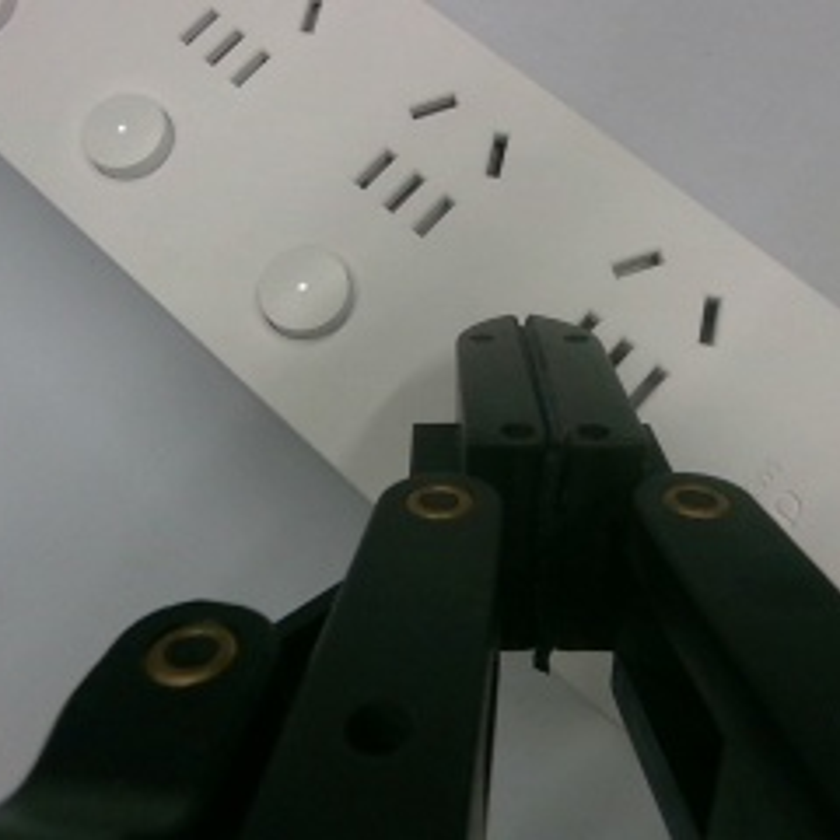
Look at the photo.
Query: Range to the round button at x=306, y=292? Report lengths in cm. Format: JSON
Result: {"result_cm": 11.5}
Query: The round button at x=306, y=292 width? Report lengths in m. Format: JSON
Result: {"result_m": 0.014}
